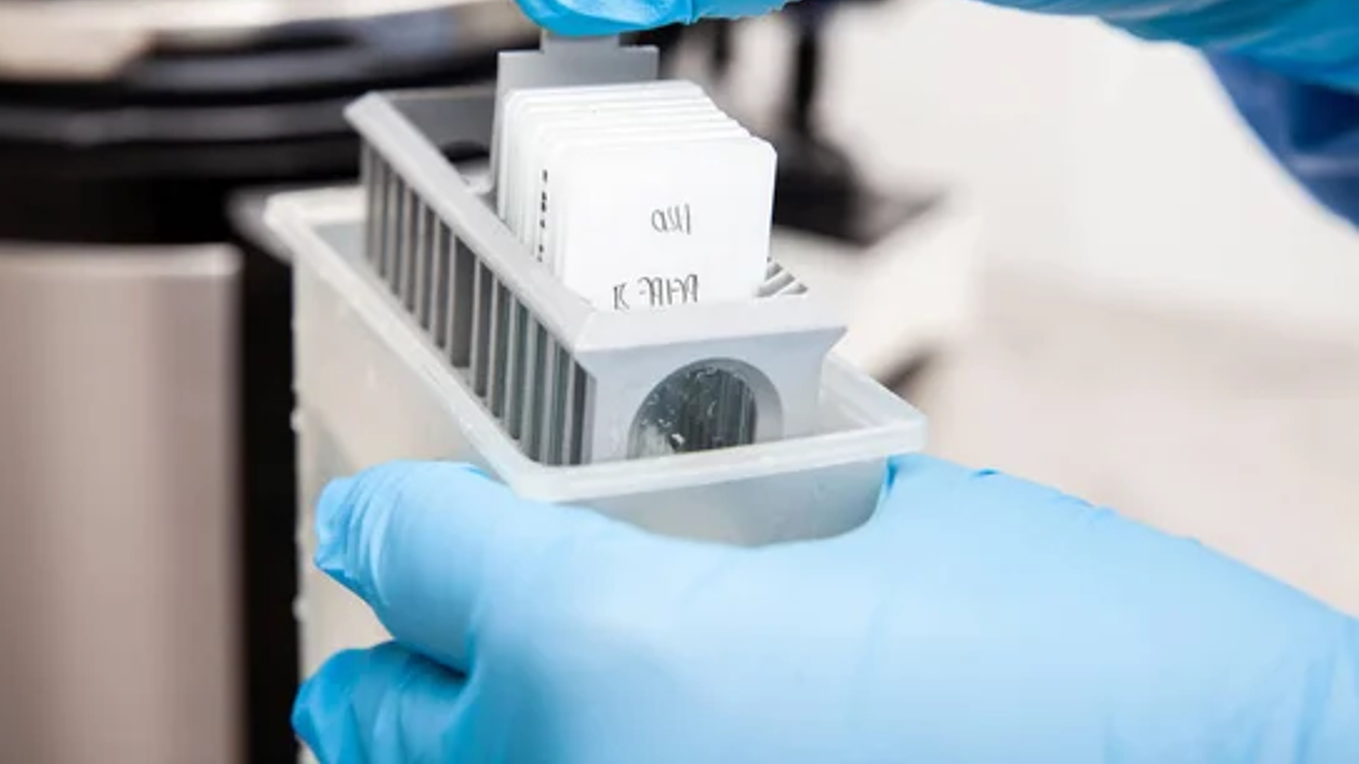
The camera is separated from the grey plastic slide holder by 306 mm.
